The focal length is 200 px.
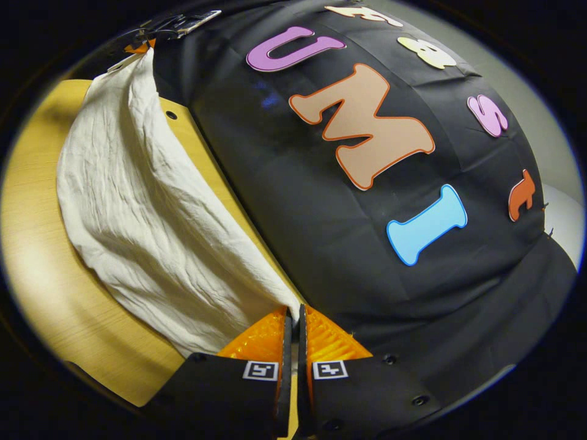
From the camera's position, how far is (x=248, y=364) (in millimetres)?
58

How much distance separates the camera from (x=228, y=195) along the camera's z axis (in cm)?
62.9

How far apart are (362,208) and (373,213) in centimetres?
3.4

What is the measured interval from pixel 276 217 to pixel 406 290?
49.3cm

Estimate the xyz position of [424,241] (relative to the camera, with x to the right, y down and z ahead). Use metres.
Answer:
(0.387, 0.068, 0.483)

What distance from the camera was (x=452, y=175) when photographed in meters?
0.423

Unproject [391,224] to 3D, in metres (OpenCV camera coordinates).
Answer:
(0.274, 0.013, 0.504)

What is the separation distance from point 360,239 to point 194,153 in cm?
62.7

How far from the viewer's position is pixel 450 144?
1.294 feet

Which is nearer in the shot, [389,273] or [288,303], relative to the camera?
[288,303]

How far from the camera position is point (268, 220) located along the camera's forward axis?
596mm

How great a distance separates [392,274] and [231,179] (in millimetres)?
621

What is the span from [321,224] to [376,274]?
0.785 ft

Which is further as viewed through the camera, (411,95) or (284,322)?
(411,95)

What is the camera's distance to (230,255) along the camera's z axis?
127mm

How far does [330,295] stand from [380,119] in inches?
24.24

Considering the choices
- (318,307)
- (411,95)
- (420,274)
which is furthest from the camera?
(318,307)

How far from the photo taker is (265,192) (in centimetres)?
57.5

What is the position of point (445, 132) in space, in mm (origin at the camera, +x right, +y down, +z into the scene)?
(442, -296, 389)

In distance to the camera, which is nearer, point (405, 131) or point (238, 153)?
point (405, 131)

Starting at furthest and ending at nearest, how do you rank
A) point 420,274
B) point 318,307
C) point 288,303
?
point 318,307 → point 420,274 → point 288,303

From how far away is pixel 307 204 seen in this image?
1.803 ft

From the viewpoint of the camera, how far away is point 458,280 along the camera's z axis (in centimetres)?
46.6
